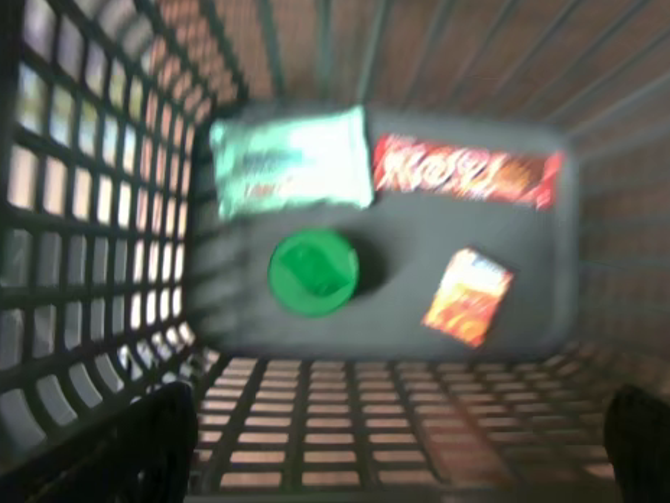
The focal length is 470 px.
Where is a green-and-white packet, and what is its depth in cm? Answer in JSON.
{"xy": [288, 159], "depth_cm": 39.8}
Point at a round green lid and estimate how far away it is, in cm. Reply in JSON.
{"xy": [314, 272], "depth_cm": 33.8}
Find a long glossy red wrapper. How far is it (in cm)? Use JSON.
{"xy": [467, 171], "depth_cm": 43.1}
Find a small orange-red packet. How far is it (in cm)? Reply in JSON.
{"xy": [470, 295], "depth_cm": 41.3}
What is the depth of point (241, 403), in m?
0.30
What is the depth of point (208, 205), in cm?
40.7
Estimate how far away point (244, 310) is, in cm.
41.1
